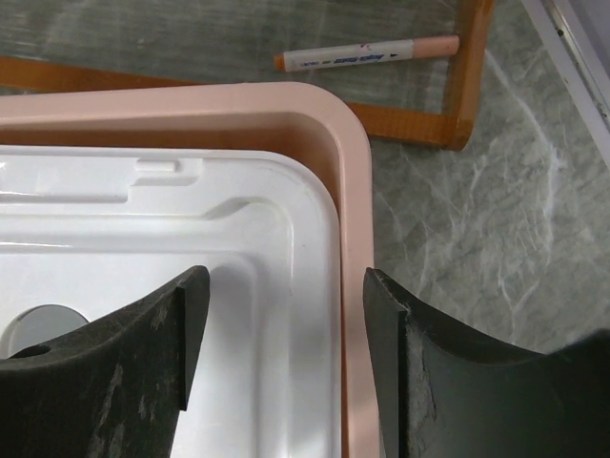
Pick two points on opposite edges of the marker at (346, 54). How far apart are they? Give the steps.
True size ≈ 12.3 cm
Opposite edges: (274, 62), (458, 44)
Apparent size = √((458 - 274)² + (62 - 44)²) = 185 px
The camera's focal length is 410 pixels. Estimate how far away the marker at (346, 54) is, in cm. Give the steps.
Distance = focal length · true size / apparent size = 410 · 12.3 / 185 = 27.3 cm
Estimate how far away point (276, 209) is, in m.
0.146
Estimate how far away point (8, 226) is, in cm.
15.0
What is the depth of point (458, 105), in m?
0.264
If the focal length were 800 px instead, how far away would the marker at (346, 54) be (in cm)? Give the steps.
Distance = focal length · true size / apparent size = 800 · 12.3 / 185 = 53.2 cm
